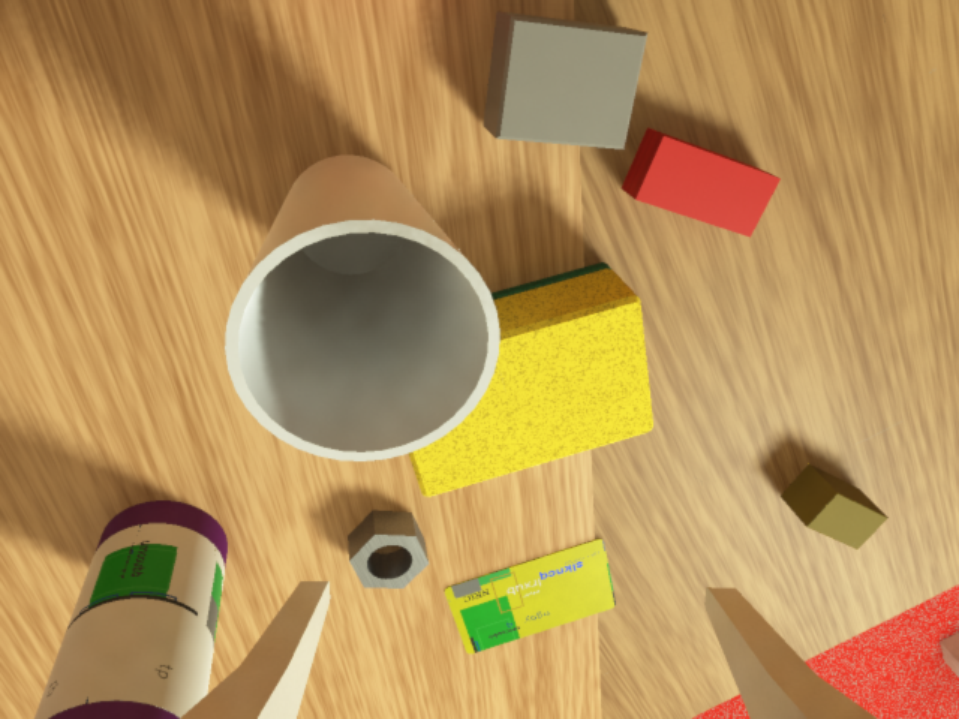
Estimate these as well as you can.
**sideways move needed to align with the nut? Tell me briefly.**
Around 5.3 centimeters left.

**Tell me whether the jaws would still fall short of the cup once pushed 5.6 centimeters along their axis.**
yes

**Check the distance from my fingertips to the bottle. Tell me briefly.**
My estimate: 16.2 centimeters.

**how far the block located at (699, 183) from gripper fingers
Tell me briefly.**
Close to 17.8 centimeters.

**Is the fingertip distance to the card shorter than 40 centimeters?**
yes

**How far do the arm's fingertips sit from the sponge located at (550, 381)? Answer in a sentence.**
The gap is 12.2 centimeters.

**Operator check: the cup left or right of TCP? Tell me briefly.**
Left for the cup.

